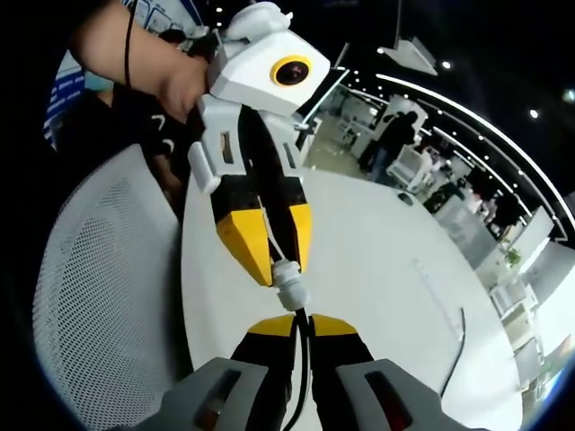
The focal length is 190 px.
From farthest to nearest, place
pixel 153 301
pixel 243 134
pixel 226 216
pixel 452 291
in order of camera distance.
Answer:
pixel 452 291, pixel 153 301, pixel 243 134, pixel 226 216

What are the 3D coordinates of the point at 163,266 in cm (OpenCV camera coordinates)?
(-20.3, 6.6, 23.7)

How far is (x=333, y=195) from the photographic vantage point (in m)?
0.593

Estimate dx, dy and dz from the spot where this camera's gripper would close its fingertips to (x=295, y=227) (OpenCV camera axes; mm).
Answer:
(-4, -59, 2)

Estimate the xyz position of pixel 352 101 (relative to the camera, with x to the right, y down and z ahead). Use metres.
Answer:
(1.593, -3.420, 4.353)

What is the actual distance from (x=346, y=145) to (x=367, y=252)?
468.2 cm

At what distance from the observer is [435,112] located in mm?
3543

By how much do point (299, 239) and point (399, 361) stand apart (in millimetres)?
324

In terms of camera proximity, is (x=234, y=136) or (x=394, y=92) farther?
(x=394, y=92)

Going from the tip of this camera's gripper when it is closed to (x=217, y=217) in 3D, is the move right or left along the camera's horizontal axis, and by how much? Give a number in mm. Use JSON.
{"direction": "left", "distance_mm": 48}

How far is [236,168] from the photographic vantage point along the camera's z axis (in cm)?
10.3

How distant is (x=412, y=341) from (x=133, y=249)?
1.662 feet

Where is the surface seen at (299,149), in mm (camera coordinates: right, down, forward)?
(17, -314, 767)

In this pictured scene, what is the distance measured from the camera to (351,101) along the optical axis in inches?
171.88

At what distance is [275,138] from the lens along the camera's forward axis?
5.32 inches

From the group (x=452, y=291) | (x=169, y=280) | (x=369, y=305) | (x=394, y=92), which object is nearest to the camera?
(x=169, y=280)

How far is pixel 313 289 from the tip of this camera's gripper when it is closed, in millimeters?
192

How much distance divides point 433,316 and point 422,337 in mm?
92

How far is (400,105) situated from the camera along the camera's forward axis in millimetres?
4059

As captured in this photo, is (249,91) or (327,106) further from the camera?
(327,106)

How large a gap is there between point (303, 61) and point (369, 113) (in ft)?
17.657

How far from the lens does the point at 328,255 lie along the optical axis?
38.4cm

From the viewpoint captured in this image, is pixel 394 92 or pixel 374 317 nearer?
pixel 374 317

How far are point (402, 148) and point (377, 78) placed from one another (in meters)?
3.440

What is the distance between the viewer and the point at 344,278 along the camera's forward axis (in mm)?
351

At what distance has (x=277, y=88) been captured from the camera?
0.349 feet

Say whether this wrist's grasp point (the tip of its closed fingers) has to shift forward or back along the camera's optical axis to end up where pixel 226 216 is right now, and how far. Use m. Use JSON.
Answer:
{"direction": "back", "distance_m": 0.029}
